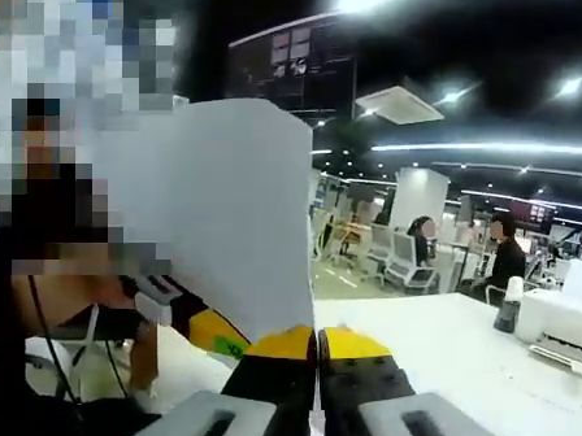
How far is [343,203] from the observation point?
16.852 ft

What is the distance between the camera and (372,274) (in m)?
4.113

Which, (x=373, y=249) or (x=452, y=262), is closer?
(x=452, y=262)

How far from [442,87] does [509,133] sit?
55.70 inches

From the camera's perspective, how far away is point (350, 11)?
617 mm

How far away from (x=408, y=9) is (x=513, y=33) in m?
1.007

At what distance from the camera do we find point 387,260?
3482 millimetres

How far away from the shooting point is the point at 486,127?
3070mm

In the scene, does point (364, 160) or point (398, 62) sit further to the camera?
point (364, 160)

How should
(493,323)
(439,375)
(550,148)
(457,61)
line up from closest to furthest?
1. (439,375)
2. (493,323)
3. (457,61)
4. (550,148)

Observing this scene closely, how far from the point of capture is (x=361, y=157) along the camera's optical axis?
16.959 ft

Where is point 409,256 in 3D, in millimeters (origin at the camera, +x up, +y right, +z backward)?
(-438, 1309, -2820)

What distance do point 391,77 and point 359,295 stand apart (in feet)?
8.814

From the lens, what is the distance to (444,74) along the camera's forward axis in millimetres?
2412

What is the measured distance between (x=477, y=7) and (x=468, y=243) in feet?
9.273

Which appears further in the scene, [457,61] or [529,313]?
[457,61]

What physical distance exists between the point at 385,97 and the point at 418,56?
73.9cm

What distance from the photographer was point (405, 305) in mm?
798

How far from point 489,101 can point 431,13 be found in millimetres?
1574

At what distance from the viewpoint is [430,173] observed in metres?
4.828

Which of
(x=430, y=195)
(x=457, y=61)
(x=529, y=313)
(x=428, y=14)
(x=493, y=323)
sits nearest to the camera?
(x=529, y=313)

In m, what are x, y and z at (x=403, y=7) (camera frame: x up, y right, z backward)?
(1.826, 0.923, -1.689)

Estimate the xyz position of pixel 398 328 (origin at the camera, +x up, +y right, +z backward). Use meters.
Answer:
(-0.279, 0.258, -0.600)
